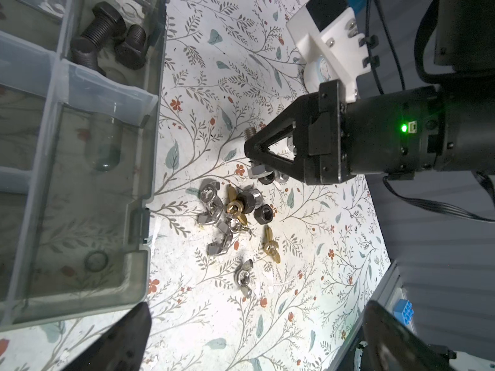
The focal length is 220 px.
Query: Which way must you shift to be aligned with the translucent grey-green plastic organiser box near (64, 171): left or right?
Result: left
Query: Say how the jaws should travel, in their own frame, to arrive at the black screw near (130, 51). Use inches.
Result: left: 4.6 inches, up: 4.2 inches, forward: 6.9 inches
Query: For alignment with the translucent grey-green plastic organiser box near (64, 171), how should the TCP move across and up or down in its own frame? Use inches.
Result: left: 6.0 inches, up: 0.9 inches
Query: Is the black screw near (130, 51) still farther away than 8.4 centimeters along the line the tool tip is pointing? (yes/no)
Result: yes
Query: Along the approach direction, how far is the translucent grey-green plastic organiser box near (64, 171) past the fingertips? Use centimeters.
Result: 10.1 centimeters
